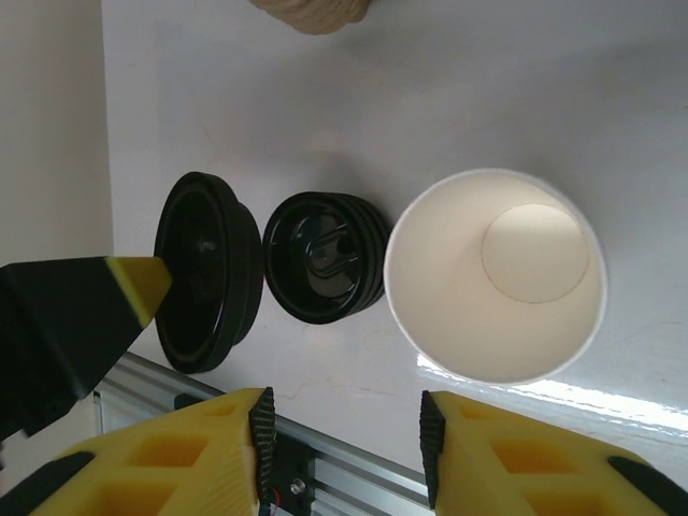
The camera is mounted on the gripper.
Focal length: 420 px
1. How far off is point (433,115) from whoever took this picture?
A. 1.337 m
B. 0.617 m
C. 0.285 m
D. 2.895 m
C. 0.285 m
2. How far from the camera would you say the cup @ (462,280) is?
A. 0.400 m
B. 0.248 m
B. 0.248 m
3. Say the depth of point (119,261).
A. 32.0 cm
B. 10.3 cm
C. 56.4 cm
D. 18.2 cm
D. 18.2 cm
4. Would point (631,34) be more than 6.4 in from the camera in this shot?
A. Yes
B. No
A. Yes
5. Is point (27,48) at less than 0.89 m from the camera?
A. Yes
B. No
A. Yes
